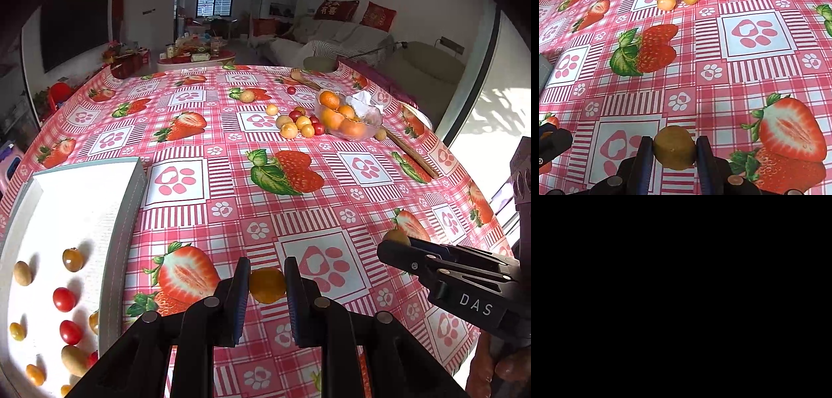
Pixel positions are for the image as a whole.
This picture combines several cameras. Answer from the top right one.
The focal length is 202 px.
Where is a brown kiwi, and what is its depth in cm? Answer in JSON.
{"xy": [674, 151], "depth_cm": 10.5}
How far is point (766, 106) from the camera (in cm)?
14.8
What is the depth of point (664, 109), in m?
0.18
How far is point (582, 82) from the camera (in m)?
0.23
